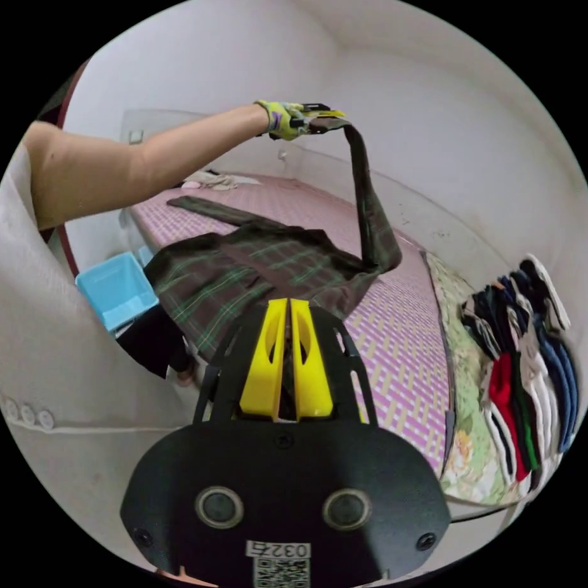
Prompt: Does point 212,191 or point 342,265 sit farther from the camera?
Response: Point 212,191

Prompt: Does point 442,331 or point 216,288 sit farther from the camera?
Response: Point 442,331

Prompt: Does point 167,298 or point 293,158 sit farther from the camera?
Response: Point 293,158

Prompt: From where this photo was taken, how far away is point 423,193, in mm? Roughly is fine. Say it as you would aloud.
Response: One thousand three hundred sixty-one millimetres

